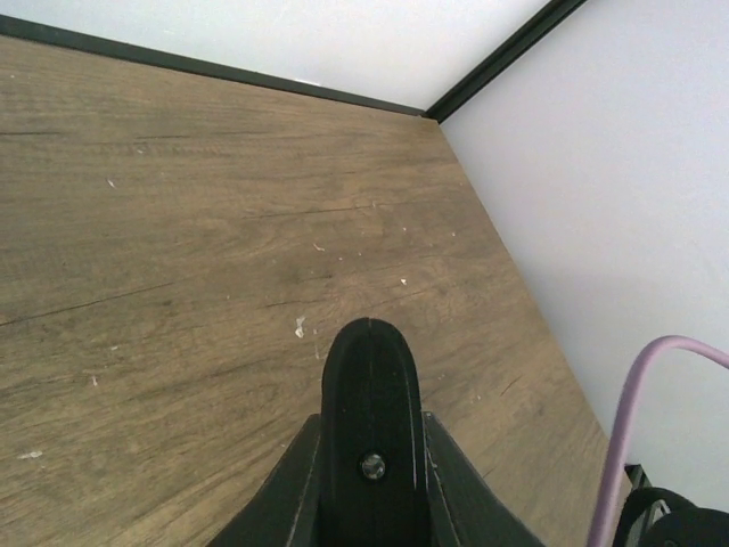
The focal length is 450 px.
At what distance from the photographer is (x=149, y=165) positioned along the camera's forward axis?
37.4cm

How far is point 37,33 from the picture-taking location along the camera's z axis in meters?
0.372

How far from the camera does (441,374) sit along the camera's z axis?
0.510 meters

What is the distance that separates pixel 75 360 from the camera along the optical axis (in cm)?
27.4

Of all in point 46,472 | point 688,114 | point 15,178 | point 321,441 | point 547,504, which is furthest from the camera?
point 688,114

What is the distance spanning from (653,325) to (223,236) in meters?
0.672

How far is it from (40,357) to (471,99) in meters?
0.793

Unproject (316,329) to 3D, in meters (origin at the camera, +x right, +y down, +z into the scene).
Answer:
(-0.049, 0.049, 0.415)

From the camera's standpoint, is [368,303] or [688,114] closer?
[368,303]

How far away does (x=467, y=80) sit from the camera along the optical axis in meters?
0.819

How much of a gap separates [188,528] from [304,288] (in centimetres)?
21.7

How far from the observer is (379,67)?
67.4 centimetres

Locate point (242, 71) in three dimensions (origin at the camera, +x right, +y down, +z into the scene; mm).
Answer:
(-154, -249, 537)

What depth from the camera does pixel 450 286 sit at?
604 millimetres

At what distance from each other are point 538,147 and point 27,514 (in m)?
0.803

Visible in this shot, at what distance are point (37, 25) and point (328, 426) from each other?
474mm

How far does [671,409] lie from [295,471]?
0.832 m

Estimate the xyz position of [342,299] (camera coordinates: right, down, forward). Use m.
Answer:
(-0.027, 0.022, 0.456)

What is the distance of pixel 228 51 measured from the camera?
507 mm

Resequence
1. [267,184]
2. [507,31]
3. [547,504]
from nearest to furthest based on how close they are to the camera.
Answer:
[267,184]
[547,504]
[507,31]

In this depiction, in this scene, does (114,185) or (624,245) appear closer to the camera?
(114,185)

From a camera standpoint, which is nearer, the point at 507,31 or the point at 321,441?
the point at 321,441

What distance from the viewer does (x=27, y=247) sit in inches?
11.19
